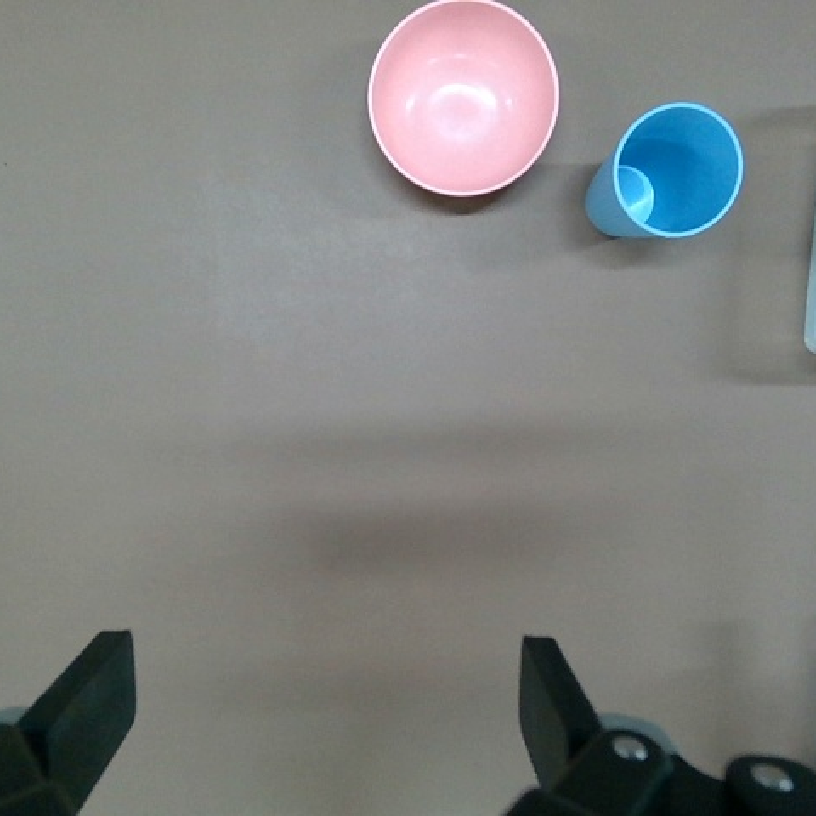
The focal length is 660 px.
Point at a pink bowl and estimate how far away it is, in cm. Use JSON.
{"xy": [464, 94], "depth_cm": 50.2}
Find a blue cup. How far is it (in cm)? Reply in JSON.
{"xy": [668, 182], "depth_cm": 49.5}
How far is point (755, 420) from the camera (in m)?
0.545
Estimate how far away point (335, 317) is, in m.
0.538
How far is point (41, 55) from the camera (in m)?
0.517
